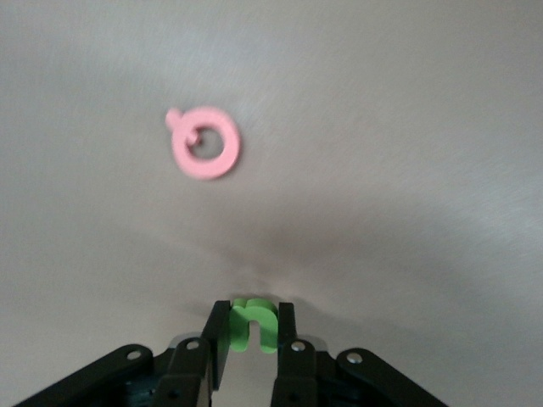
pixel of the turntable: not in the image
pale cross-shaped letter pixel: not in the image
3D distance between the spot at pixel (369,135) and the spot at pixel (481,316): 11.1 cm
